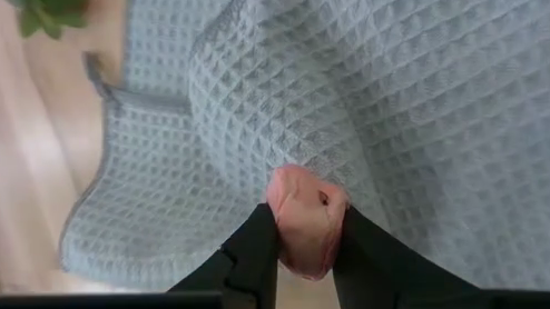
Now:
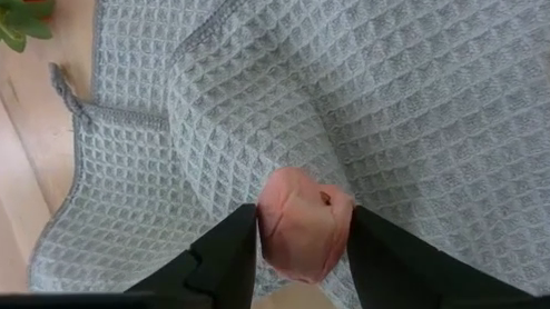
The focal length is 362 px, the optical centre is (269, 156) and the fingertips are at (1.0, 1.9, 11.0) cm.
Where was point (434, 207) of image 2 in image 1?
[449, 188]
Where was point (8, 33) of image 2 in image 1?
[46, 22]
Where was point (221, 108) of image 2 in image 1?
[234, 94]
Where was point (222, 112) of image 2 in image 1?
[236, 99]
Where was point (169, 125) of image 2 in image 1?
[192, 112]
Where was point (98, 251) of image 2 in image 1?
[120, 228]
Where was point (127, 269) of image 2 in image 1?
[147, 246]
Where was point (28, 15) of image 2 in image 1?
[64, 5]
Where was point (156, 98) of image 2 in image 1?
[181, 84]
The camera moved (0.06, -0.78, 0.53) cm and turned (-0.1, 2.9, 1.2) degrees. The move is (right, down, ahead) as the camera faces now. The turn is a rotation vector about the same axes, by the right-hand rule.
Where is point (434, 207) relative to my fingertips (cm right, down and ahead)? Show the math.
Same point in image 1: (449, 188)
Lens distortion: small
With the camera's turn undone = (449, 188) rotated by (0.1, -2.9, -1.2) degrees = (427, 183)
Disparity in y = 183 - 207 = -24 px
Pixels from centre = 183 - 156 = 27 px
Depth = (focal length · move down - pixels from centre · move ahead) / disparity = (362 · (-0.78) - 27 · 0.53) / (-24) = (-282.36 - 14.31) / (-24) = -296.67 / (-24) = 12.4 cm
Right of the camera = (x - centre x) · depth / focal length = (434 - 269) · 12.4 / 362 = 5.7 cm
Down from the camera = (y - centre y) · depth / focal length = (207 - 156) · 12.4 / 362 = 1.7 cm
From the fingertips = (right, down, depth) - fingertips = (5.7, 1.7, 12.4) - (1.0, 1.9, 11.0) = (4.7, -0.2, 1.4) cm
Would the fingertips close on that exact spot? maybe
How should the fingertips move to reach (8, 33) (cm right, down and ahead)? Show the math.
Same point in image 1: (46, 22)
Lens distortion: small, but the point shifts too little to triangulate reliably
Depth by eye ≈ 16.0 cm
Right of the camera ≈ -11.7 cm
Down from the camera ≈ -5.5 cm
From the fingertips = (right, down, depth) - fingertips = (-11.7, -5.5, 16.0) - (1.0, 1.9, 11.0) = (-12.7, -7.4, 5.0) cm
Would the fingertips close on that exact spot? no
